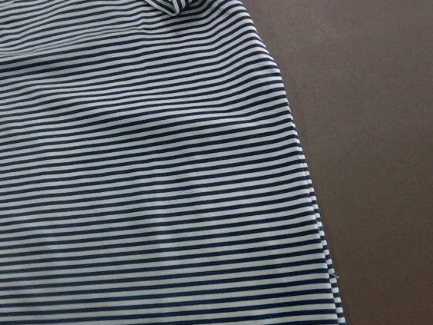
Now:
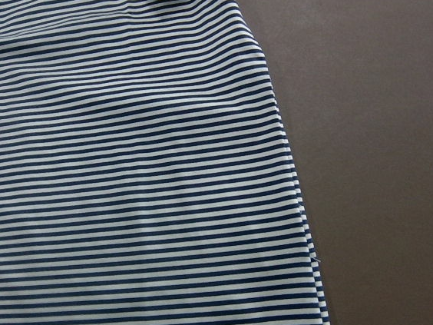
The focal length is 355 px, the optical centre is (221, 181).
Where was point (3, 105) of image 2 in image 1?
[20, 121]
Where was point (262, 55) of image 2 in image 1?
[278, 71]
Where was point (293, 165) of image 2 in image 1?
[310, 181]
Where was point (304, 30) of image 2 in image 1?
[319, 45]
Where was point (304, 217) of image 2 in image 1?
[322, 233]
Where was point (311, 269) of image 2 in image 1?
[329, 285]
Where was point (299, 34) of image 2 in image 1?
[314, 49]
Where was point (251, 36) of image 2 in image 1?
[266, 52]
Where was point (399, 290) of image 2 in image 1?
[418, 306]
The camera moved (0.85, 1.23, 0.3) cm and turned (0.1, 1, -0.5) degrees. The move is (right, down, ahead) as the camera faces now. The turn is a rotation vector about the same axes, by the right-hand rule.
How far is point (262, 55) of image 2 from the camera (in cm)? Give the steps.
Match in image 1: (278, 71)
Lens distortion: small
Without the rotation = (278, 71) rotated by (-0.1, -1, 0.5) degrees = (273, 72)
Parallax in y = 72 - 55 = 17 px
Pixels from centre = 72 - 181 = -109 px
Depth = (focal length · move down - pixels from centre · move ahead) / parallax = (355 · 1.23 - (-109) · 0.3) / 17 = (436.65 - (-32.7)) / 17 = 469.35 / 17 = 27.6 cm
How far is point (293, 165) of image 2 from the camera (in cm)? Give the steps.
Match in image 1: (310, 181)
Lens distortion: small
Without the rotation = (310, 181) rotated by (-0.1, -1, 0.5) degrees = (303, 182)
Parallax in y = 182 - 165 = 17 px
Pixels from centre = 182 - 181 = 1 px
Depth = (focal length · move down - pixels from centre · move ahead) / parallax = (355 · 1.23 - 1 · 0.3) / 17 = (436.65 - 0.3) / 17 = 436.35 / 17 = 25.7 cm
